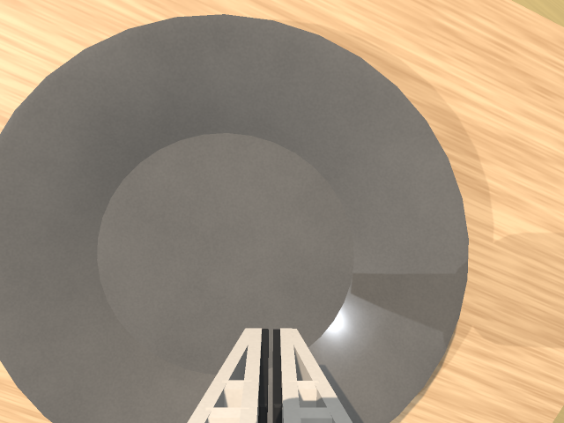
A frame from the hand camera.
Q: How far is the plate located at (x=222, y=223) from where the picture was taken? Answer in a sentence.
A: The depth of the plate located at (x=222, y=223) is 6.5 in.
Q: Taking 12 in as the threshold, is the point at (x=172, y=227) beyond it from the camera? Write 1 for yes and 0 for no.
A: 0
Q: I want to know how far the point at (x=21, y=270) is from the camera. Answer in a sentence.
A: Measured from the camera, the point at (x=21, y=270) is 6.2 in away.
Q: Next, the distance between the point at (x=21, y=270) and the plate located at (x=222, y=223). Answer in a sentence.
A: The Euclidean distance from the point at (x=21, y=270) to the plate located at (x=222, y=223) measures 2.4 in.
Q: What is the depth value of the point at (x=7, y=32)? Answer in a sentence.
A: The z-distance from the camera to the point at (x=7, y=32) is 6.0 in.
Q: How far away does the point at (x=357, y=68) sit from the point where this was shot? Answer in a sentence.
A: The estimated depth of the point at (x=357, y=68) from the camera is 5.6 in.
